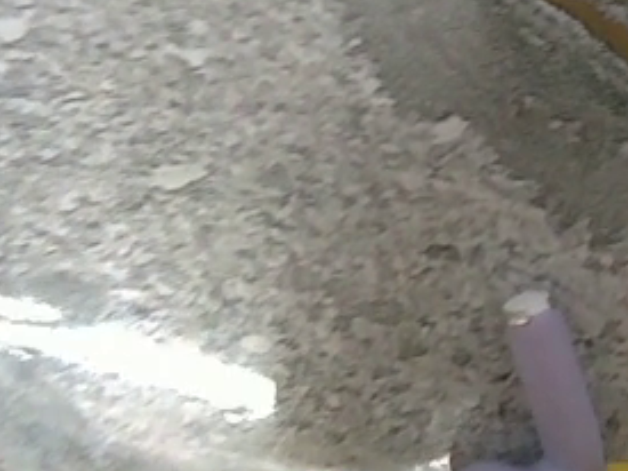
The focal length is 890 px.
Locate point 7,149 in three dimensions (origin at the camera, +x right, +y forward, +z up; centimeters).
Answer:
(-3.3, 10.3, 1.0)

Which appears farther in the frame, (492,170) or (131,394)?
(131,394)

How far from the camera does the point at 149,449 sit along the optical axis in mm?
112

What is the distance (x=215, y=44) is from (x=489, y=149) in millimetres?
30

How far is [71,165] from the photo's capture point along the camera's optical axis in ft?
0.333

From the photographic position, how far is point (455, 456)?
0.101 meters

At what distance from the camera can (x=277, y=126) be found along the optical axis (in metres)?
0.094

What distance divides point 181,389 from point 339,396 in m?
0.019

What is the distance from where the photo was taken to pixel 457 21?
85mm

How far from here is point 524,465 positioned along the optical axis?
99 mm

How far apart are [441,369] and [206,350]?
27 millimetres

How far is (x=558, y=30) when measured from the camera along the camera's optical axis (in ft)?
0.270

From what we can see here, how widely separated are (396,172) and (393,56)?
1.2 centimetres

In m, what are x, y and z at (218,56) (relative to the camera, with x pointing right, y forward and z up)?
(-0.010, 0.093, 0.018)

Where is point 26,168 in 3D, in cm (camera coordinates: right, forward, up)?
(-3.1, 10.3, 0.8)

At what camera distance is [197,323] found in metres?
0.104

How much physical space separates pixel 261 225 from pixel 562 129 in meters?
0.034

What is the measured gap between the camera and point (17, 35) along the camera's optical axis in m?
0.098
